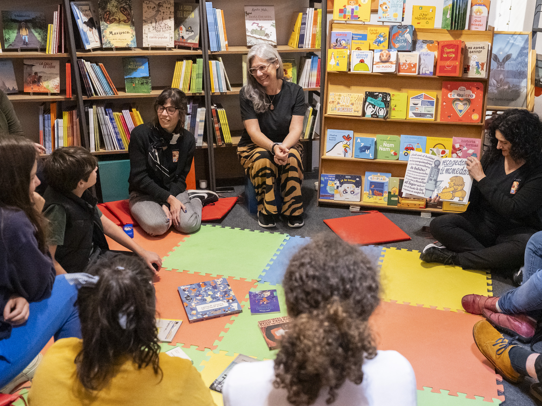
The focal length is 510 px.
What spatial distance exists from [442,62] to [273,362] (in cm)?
314

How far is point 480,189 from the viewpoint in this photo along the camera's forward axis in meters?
3.11

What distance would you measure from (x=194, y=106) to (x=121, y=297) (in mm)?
3112

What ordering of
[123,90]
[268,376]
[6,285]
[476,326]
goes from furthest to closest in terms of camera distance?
[123,90] → [476,326] → [6,285] → [268,376]

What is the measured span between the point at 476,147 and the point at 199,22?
2.36 meters

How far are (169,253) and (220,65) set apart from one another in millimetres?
1680

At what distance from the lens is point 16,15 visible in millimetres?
3963

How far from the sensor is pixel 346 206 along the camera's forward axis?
4.22 meters

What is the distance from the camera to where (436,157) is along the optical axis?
3.60 m

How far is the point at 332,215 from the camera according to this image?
4.08m

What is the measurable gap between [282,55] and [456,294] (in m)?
2.60

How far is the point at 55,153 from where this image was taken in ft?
8.92

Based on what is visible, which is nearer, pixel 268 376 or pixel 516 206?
pixel 268 376

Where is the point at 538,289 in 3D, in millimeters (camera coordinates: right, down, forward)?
(1283, 415, 2387)

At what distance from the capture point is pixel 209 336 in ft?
8.56

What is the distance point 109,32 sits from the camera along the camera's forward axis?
4.05 metres

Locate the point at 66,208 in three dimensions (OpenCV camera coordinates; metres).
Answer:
(-1.04, 0.03, 2.71)

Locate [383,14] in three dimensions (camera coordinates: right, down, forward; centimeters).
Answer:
(84, -140, 380)

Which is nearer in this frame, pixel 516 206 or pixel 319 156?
pixel 516 206

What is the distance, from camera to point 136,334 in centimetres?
138

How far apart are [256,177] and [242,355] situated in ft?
5.56

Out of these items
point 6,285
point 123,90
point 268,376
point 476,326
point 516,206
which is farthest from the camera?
point 123,90

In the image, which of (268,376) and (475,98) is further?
(475,98)
